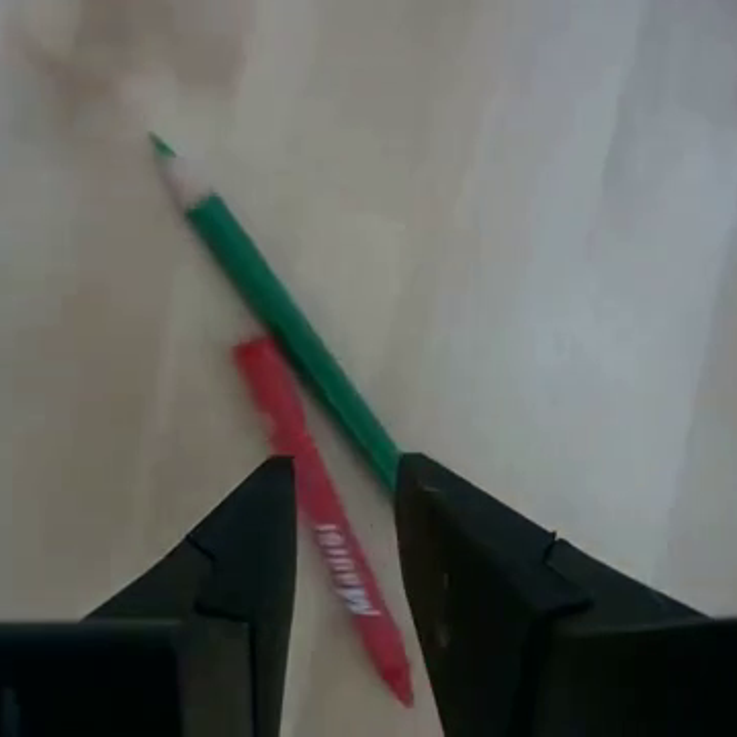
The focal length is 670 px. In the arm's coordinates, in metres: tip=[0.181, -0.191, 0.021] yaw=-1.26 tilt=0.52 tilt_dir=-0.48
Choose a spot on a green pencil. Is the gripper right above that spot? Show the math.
Green pencil: at (275, 308)
Where the gripper would land: (269, 466)
Gap right in the picture ≈ 0.000 m
Gap up in the picture ≈ 0.034 m
Picture right, in the arm's axes = (cos(yaw), sin(yaw)) = (cos(-1.26), sin(-1.26)) = (0.306, -0.952)
Picture up, in the arm's axes = (-sin(yaw), cos(yaw)) = (0.952, 0.306)
Move = gap right · picture right + gap up · picture up = 0.000 · (0.306, -0.952) + 0.034 · (0.952, 0.306) = (0.032, 0.010) m
New position = tip + move = (0.181, -0.191) + (0.032, 0.010) = (0.213, -0.181) m
Distance to move = √(0.032² + 0.010²) = 0.034 m
Lined up (within 0.02 m)? 0.034 ≥ 0.02, so no
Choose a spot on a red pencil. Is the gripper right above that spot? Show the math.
Red pencil: at (324, 535)
Where the gripper would land: (269, 466)
Gap right in the picture ≈ 0.013 m
Gap up in the picture ≈ -0.016 m
Picture right, in the arm's axes = (cos(yaw), sin(yaw)) = (cos(-1.26), sin(-1.26)) = (0.306, -0.952)
Picture up, in the arm's axes = (-sin(yaw), cos(yaw)) = (0.952, 0.306)
Move = gap right · picture right + gap up · picture up = 0.013 · (0.306, -0.952) + (-0.016) · (0.952, 0.306) = (-0.011, -0.017) m
New position = tip + move = (0.181, -0.191) + (-0.011, -0.017) = (0.170, -0.208) m
Distance to move = √((-0.011)² + (-0.017)²) = 0.02025 m
Lined up (within 0.02 m)? 0.02025 ≥ 0.02, so no
